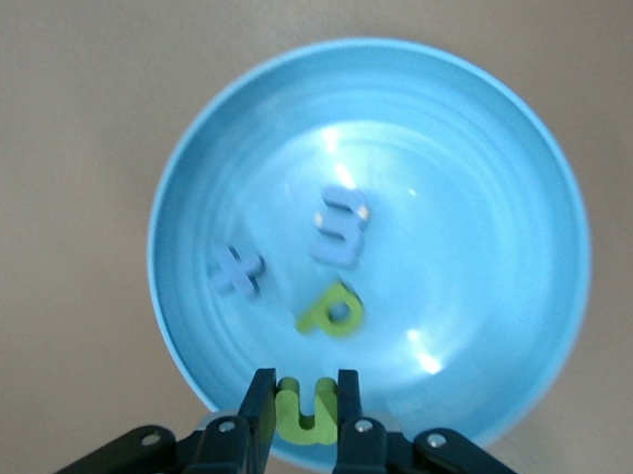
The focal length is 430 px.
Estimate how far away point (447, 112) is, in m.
0.20
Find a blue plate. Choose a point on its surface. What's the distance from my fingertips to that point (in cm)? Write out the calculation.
Where the fingertips would meet: pixel (305, 410), depth ≈ 16.4 cm
Blue plate: pixel (468, 278), depth ≈ 20.7 cm
Ahead = object depth - fingertip depth = 20.7 - 16.4 = 4.3 cm
Right of the fingertips ≈ 7.7 cm
Down from the fingertips ≈ -4.8 cm
Distance = √(ahead² + right² + down²) = √(4.3² + 7.7² + (-4.8)²) = 10.0 cm
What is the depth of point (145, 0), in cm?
21.1
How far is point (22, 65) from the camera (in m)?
0.22
